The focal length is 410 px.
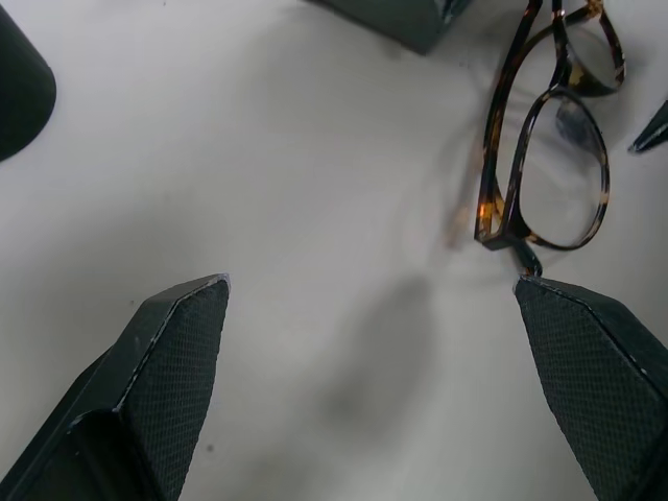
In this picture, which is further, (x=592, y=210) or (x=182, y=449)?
(x=592, y=210)

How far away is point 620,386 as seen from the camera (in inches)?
2.52

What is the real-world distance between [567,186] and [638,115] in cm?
4.4

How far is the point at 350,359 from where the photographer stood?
0.13m

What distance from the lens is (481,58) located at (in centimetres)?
16.7

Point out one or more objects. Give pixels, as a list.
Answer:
- glasses (491, 177)

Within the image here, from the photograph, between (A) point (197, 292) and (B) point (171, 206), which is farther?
(B) point (171, 206)

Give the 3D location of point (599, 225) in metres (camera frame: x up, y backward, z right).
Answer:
(0.009, -0.142, 0.092)

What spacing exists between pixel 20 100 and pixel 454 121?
16.6cm

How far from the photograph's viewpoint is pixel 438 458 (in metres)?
0.12

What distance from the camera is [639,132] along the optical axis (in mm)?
154

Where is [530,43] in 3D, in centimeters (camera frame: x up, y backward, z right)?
(8.6, -16.7, 8.1)

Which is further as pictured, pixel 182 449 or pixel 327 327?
pixel 327 327

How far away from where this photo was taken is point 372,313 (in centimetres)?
13.2

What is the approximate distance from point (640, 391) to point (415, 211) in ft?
0.31

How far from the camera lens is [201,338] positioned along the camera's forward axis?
0.08 meters

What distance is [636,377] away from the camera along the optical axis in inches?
2.39

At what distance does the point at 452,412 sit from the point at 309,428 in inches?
1.64
